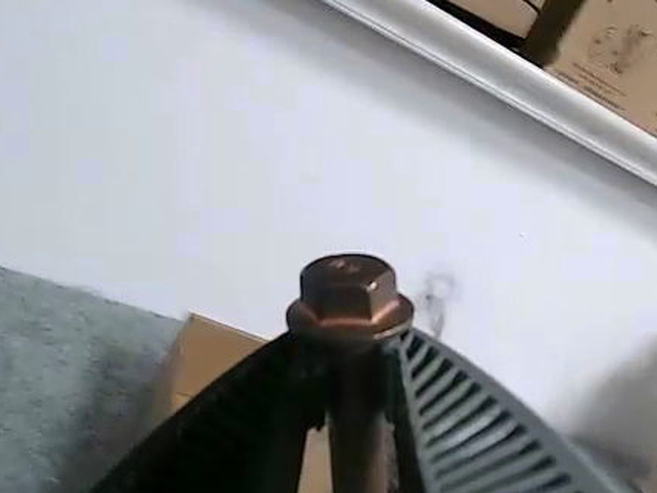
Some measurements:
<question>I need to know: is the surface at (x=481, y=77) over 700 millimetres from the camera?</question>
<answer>No</answer>
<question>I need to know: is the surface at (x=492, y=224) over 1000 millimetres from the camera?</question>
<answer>No</answer>
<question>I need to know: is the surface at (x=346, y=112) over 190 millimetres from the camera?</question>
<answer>Yes</answer>
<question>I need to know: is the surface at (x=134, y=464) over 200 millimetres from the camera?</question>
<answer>No</answer>
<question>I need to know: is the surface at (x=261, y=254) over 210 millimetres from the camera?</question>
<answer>Yes</answer>
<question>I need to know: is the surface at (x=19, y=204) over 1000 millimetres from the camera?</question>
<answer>No</answer>
